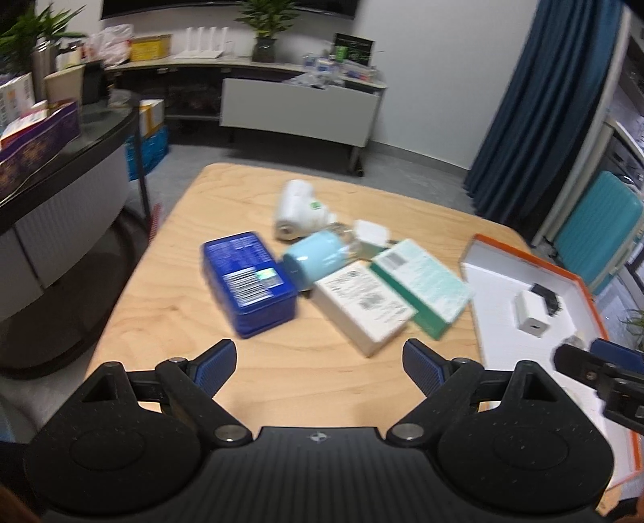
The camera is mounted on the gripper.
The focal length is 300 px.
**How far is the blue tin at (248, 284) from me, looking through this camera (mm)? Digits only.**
215

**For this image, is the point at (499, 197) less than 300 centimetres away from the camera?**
Yep

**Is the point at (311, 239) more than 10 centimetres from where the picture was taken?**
Yep

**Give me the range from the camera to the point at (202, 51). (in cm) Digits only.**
100.3

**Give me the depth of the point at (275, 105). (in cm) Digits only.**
94.2

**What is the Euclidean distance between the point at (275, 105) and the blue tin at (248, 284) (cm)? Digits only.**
96.0

